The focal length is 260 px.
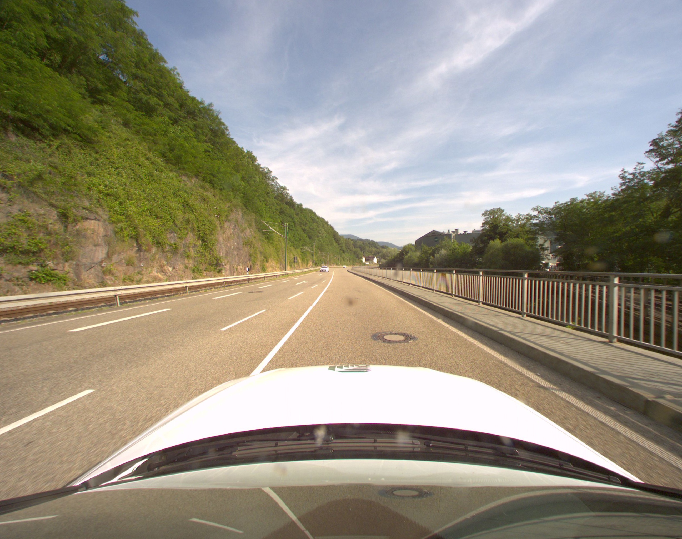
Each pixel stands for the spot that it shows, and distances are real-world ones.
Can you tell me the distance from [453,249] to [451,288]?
2510 inches

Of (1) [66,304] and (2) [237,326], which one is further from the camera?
(1) [66,304]

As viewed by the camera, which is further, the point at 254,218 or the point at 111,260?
the point at 254,218

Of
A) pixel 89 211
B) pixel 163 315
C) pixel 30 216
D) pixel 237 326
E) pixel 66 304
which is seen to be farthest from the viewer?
pixel 89 211

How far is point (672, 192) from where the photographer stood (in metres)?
26.3

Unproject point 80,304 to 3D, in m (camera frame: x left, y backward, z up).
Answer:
(10.67, -10.27, -1.46)

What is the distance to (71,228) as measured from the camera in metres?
14.1

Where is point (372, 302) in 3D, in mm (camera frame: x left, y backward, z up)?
(-1069, -10080, -1334)

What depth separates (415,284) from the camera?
16303mm

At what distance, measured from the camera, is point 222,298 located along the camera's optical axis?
11.5m

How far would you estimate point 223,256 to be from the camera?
32.0 m

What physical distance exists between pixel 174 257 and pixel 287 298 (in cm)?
1740

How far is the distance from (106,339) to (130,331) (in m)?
0.71

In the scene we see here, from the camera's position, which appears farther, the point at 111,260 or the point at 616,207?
the point at 616,207

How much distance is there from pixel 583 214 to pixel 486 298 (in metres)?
35.8

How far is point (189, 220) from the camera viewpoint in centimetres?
2505

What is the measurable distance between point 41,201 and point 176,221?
8.99 m

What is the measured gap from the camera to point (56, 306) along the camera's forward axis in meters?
9.51

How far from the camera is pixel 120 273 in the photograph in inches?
683

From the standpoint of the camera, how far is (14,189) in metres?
12.3

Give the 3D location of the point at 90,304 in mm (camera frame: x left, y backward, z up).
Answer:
(10357, -10346, -1448)

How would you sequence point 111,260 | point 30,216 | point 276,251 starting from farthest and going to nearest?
point 276,251 > point 111,260 > point 30,216

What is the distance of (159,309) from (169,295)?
4.66 m
